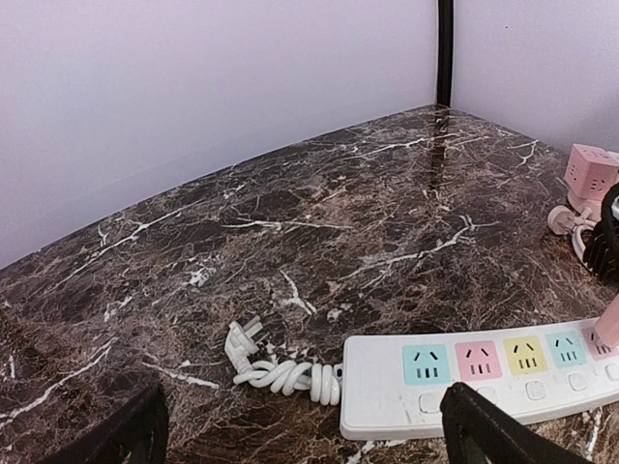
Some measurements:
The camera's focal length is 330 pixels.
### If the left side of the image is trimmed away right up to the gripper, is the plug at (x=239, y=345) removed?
Yes.

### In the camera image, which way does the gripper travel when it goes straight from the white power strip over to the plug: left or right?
Left.

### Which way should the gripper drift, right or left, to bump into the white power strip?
Right.

